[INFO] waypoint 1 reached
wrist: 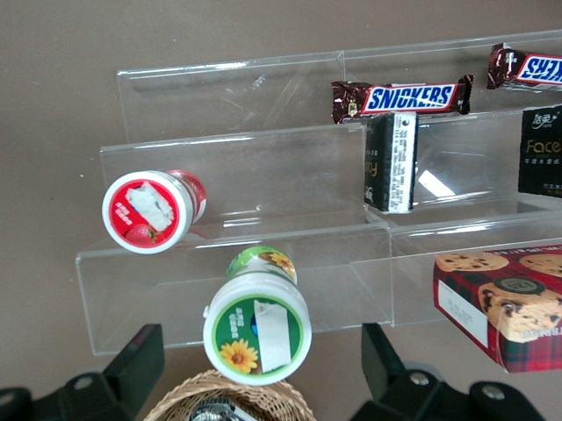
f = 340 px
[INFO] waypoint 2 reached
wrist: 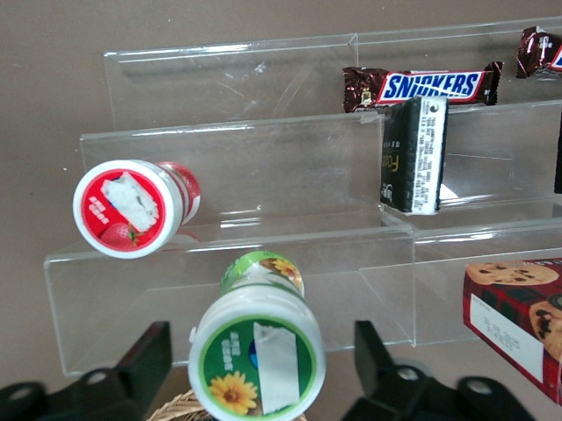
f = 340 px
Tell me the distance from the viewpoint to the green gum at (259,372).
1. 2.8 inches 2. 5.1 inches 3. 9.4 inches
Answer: 2.
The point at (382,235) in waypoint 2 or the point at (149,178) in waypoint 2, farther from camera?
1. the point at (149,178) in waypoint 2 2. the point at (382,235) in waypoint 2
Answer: 2.
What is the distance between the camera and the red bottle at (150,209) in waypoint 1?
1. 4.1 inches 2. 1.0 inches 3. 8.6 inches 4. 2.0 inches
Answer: 3.
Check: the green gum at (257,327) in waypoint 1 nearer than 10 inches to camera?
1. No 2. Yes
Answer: 2.
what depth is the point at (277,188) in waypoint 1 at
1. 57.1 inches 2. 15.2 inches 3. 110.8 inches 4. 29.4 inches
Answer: 2.
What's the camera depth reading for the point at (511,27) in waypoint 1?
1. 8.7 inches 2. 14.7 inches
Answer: 2.
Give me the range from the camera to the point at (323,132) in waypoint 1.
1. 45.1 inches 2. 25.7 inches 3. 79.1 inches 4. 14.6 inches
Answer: 4.
